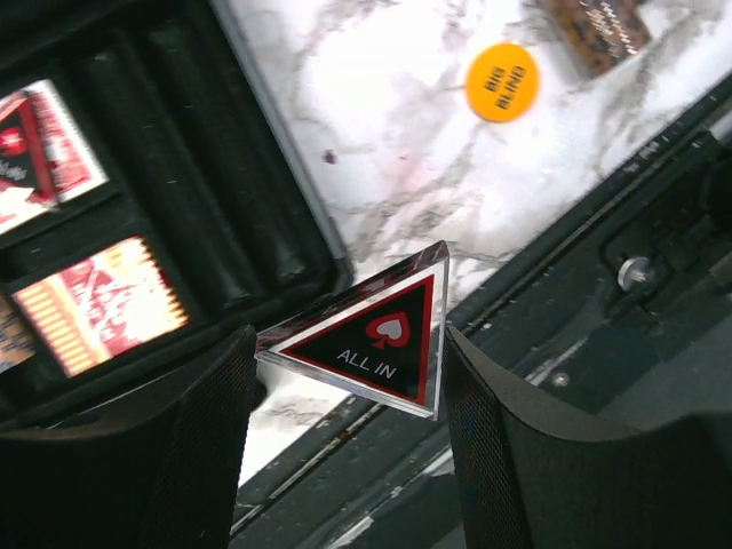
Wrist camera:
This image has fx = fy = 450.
How much distance separates the camera from the marble bench near [389, 137]?
[1] 30.3 cm [2] 48.0 cm
-> 1
How much distance separates the camera from the orange disc near [502, 81]?
[1] 29.5 cm [2] 49.7 cm [3] 10.4 cm [4] 17.5 cm
-> 1
How much distance separates the camera from the case near [172, 172]?
[1] 20.4 cm [2] 40.5 cm [3] 28.7 cm
-> 3
